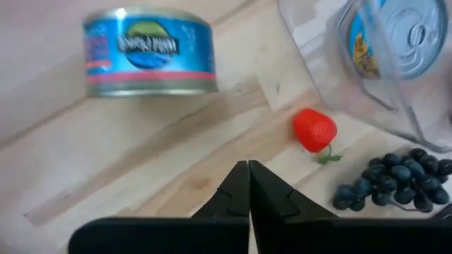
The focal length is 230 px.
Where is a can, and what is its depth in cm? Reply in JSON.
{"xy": [150, 57], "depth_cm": 11.4}
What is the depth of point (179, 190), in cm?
22.2
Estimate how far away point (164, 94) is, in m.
0.119
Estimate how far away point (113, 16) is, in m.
0.111
